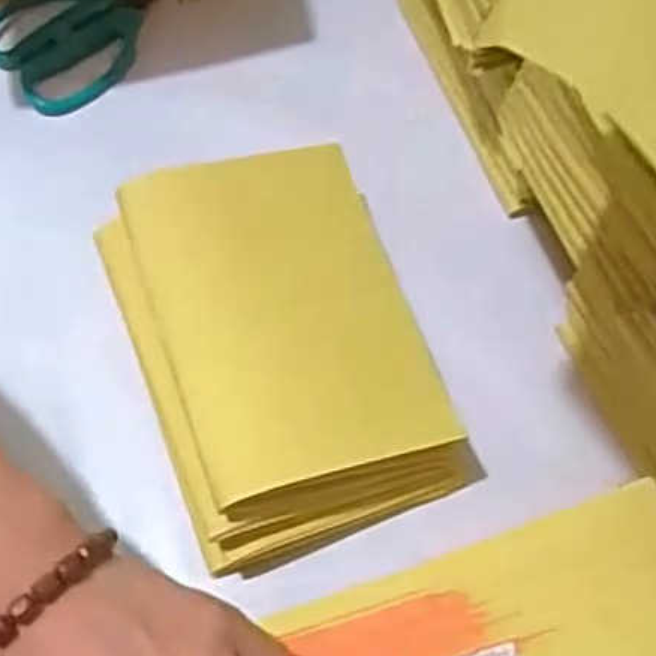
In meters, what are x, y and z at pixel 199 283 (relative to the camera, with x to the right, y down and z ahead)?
(-0.059, -0.020, 0.436)

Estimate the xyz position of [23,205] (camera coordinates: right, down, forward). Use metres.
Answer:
(-0.183, -0.073, 0.571)

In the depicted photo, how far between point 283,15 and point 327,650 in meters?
0.38

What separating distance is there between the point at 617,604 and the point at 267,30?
38.8 centimetres

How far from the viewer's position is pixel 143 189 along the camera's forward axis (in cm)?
44.6

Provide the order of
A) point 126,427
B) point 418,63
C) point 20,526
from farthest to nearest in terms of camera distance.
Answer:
point 126,427 → point 418,63 → point 20,526

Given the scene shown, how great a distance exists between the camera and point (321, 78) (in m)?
0.56

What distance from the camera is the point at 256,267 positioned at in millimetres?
439

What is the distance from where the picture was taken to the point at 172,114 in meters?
0.57

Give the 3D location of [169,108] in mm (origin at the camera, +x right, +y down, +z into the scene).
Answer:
(-94, -129, 567)

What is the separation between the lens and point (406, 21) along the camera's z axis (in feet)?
1.83

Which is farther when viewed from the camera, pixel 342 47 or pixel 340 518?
pixel 342 47

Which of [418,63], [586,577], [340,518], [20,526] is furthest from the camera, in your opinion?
[418,63]

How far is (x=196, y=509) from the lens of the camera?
0.39 m

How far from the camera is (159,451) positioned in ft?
2.06

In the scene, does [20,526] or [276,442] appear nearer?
[20,526]

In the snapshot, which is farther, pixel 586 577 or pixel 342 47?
pixel 342 47

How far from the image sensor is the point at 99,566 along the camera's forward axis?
1.013 feet

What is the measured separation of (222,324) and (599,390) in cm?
18.3

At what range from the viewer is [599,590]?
0.36 m

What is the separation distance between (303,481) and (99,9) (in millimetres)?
335

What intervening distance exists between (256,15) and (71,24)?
0.11 m

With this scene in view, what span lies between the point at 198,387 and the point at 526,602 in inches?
6.42
